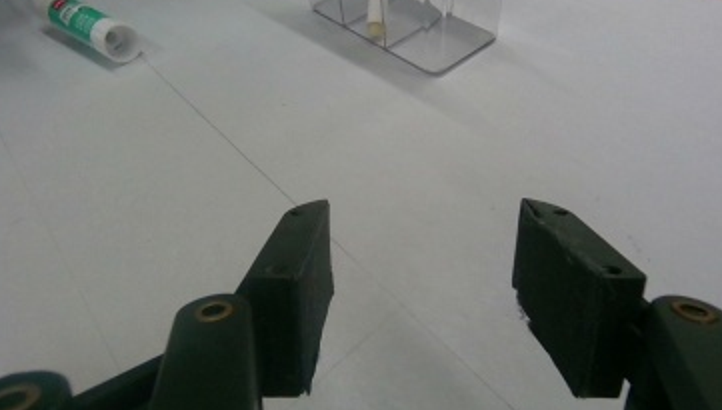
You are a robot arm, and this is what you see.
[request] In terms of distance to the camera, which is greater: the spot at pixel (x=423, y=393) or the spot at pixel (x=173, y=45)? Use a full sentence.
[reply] Seen from the camera, of the spot at pixel (x=423, y=393) and the spot at pixel (x=173, y=45) the further one is the spot at pixel (x=173, y=45).
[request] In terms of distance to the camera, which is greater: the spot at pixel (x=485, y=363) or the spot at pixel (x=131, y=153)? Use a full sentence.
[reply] Seen from the camera, of the spot at pixel (x=485, y=363) and the spot at pixel (x=131, y=153) the further one is the spot at pixel (x=131, y=153).
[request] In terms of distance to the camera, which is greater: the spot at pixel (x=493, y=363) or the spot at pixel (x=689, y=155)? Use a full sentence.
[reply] Seen from the camera, of the spot at pixel (x=493, y=363) and the spot at pixel (x=689, y=155) the further one is the spot at pixel (x=689, y=155).
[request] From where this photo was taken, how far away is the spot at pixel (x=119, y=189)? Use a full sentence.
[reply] The range from the camera to the spot at pixel (x=119, y=189) is 22.3 cm.
